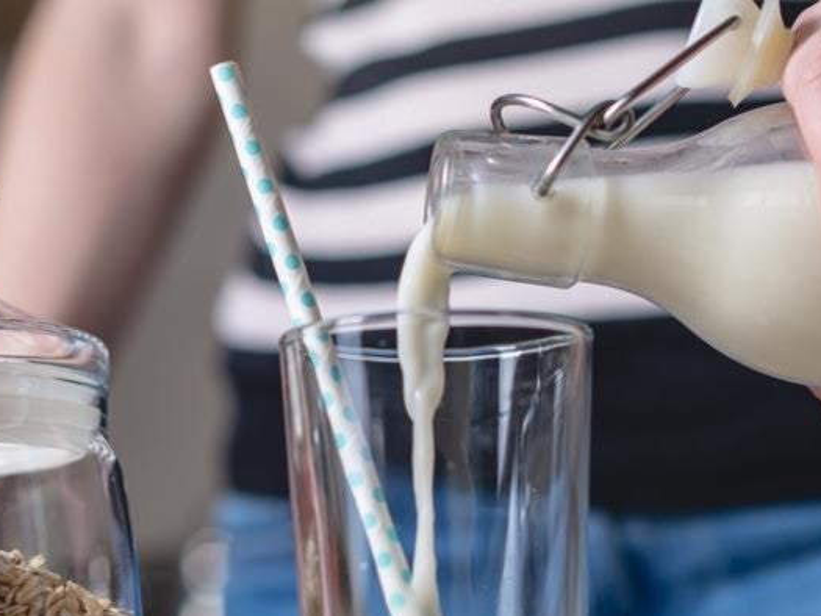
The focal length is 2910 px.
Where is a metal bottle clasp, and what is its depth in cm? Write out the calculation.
Position in the image: (607, 111)
Edge pixels: (496, 132), (738, 24)
Apparent span = √((738 - 496)² + (132 - 24)²) = 265 px
Actual span ≈ 6.3 cm
Distance from the camera = focal length · actual span / apparent span = 2910 · 6.3 / 265 = 69.2 cm
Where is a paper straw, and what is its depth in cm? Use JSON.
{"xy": [346, 430], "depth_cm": 67.4}
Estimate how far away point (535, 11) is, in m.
1.005
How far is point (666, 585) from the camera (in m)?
0.990
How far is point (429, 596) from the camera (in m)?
0.668
